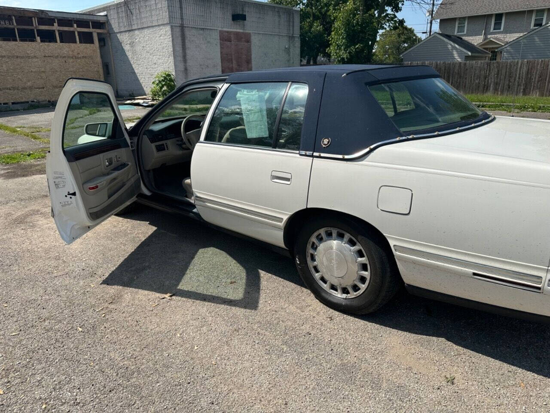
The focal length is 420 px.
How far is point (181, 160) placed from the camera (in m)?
5.33

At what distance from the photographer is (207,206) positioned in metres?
3.88

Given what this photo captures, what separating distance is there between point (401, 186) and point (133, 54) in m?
26.4

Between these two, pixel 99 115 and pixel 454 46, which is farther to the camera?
pixel 454 46

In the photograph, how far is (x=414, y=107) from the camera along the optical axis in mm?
3236

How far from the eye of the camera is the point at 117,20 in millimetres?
25844

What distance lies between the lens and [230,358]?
2760 millimetres

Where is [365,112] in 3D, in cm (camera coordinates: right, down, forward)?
(61, -63, 284)

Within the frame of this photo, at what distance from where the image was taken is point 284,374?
2600 millimetres

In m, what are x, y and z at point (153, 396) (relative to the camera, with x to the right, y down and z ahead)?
(-0.71, 1.11, 2.45)

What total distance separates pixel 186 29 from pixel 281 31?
25.5ft

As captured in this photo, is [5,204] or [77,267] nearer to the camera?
[77,267]

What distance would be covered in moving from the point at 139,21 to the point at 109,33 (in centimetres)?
336

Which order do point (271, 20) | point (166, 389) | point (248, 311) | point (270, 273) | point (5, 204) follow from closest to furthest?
point (166, 389), point (248, 311), point (270, 273), point (5, 204), point (271, 20)

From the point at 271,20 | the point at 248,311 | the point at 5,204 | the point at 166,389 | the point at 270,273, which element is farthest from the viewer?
the point at 271,20

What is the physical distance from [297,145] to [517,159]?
1.44 metres

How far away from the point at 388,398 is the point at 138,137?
373cm

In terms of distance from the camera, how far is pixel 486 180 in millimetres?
2289

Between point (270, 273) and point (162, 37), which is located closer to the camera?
point (270, 273)

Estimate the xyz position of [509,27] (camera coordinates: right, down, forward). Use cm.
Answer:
(1856, -1415, 3322)

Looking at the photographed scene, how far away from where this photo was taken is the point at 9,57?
22344 millimetres

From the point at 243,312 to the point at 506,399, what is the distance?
71.4 inches

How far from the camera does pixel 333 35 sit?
29.2 meters
